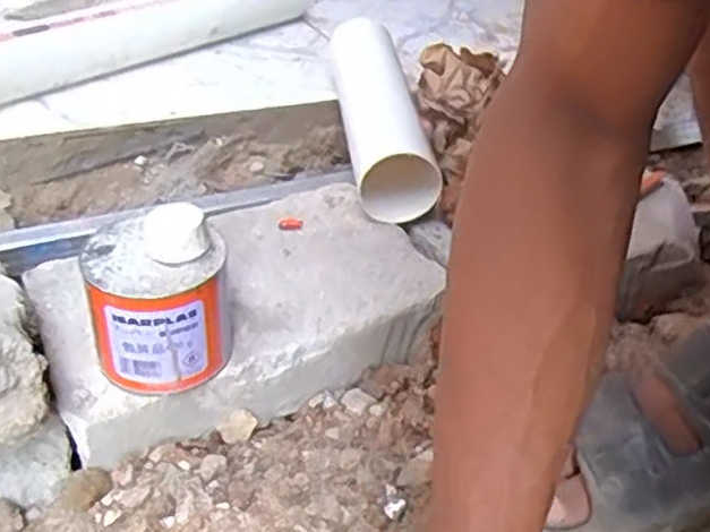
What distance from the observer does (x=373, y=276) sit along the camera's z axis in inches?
26.71

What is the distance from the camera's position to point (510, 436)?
342 mm

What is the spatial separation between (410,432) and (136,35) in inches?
24.66

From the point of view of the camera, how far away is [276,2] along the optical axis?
3.681 feet

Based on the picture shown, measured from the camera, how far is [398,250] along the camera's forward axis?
71.1cm

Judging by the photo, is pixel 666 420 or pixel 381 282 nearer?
pixel 666 420

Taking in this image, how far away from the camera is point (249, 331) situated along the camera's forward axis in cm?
62.5

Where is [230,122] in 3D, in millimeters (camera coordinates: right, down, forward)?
(-137, -157, 885)

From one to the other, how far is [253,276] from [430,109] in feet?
0.905

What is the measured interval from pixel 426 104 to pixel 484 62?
0.074 m

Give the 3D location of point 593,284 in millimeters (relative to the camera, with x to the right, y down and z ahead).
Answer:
(103, 8, 353)

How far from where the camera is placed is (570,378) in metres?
0.344

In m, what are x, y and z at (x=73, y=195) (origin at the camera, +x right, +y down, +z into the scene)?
(-0.287, -0.072, 0.816)

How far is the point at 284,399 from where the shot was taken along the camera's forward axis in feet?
2.070

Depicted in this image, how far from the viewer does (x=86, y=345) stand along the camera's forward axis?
60.5cm

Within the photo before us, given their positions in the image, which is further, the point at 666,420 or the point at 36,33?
the point at 36,33

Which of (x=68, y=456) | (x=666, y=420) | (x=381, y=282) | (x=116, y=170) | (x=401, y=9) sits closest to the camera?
(x=666, y=420)

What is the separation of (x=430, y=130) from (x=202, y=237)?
358 mm

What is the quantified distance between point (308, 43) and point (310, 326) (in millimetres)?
575

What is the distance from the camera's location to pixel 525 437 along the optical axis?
0.341 metres

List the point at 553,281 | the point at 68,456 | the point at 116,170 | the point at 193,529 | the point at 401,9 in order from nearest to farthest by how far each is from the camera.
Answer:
the point at 553,281
the point at 193,529
the point at 68,456
the point at 116,170
the point at 401,9

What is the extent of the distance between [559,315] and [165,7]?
0.803 m
